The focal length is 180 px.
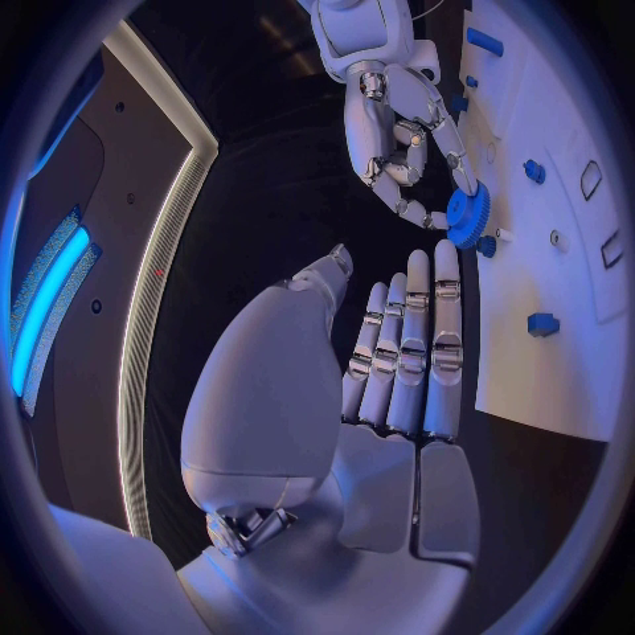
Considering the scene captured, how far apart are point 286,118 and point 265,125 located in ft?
0.670

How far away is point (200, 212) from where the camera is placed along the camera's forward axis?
1064 millimetres

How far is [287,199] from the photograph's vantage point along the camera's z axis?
85.2 centimetres

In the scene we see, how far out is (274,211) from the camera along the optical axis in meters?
0.857

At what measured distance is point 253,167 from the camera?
1.018 meters

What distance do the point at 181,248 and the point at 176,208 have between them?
284 millimetres

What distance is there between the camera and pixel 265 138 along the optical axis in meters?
1.090

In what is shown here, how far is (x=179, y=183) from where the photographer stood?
999 mm

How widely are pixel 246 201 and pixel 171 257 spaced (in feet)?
2.208

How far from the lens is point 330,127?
93.3 centimetres

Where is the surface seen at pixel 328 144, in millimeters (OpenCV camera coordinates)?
(56, -830, 886)

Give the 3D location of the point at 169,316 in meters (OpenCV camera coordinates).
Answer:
(-0.954, -0.003, 0.913)

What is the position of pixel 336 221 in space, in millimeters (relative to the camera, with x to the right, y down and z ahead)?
(74, -328, 722)

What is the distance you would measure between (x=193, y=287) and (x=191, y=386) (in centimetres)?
45.5

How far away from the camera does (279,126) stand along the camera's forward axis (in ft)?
3.577

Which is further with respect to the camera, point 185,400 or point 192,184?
point 192,184

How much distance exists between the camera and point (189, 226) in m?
1.063

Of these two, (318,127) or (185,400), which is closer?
(185,400)

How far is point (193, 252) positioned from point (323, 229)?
2.849 feet

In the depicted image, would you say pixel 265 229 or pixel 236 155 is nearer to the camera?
pixel 265 229

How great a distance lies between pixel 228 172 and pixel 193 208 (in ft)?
1.163
